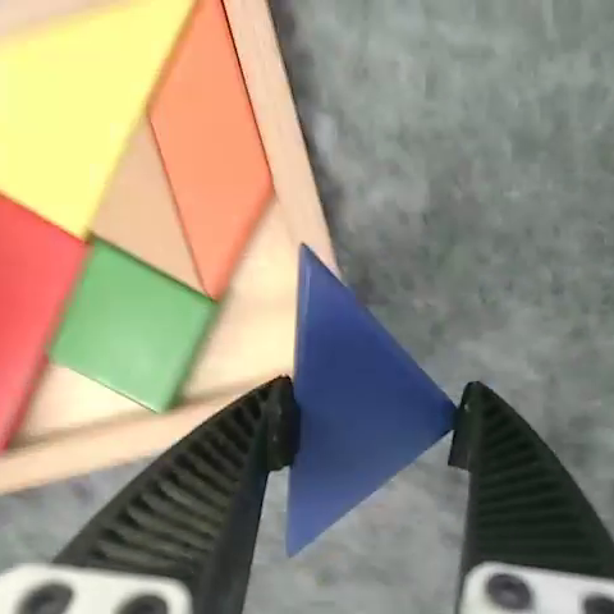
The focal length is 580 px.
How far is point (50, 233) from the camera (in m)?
0.16
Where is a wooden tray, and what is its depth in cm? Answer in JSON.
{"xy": [81, 427], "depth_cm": 17.4}
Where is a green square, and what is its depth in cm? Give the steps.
Pixel: (132, 331)
Opposite edges: (72, 298), (193, 358)
Size in pixels = √((193 − 72)² + (358 − 298)²) = 135 px
Real size ≈ 3.7 cm
Depth = focal length × real size / size in pixels = 580 × 3.7 / 135 = 15.9 cm
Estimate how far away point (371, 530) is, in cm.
17.6
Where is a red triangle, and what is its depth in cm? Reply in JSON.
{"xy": [0, 267], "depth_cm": 16.1}
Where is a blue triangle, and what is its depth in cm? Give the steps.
Pixel: (374, 412)
Opposite edges: (297, 400), (453, 407)
Size in pixels = √((453 − 297)² + (407 − 400)²) = 156 px
Real size ≈ 3.4 cm
Depth = focal length × real size / size in pixels = 580 × 3.4 / 156 = 12.6 cm
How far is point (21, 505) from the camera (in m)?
0.18
